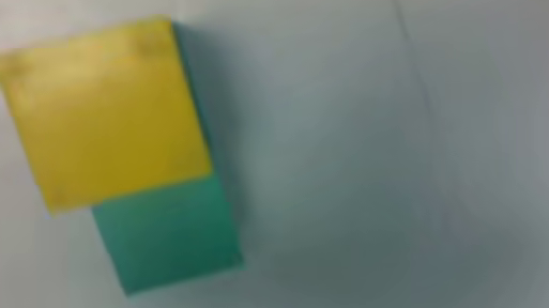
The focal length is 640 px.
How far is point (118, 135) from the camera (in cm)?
17.6
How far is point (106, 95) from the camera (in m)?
0.173
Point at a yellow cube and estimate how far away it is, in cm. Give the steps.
Position in the image: (104, 108)
Edge pixels: (19, 136), (189, 92)
Apparent size = √((189 − 19)² + (136 − 92)²) = 176 px
True size ≈ 4.6 cm
Depth = focal length × true size ÷ apparent size = 640 × 4.6 ÷ 176 = 16.7 cm
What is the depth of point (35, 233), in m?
0.222
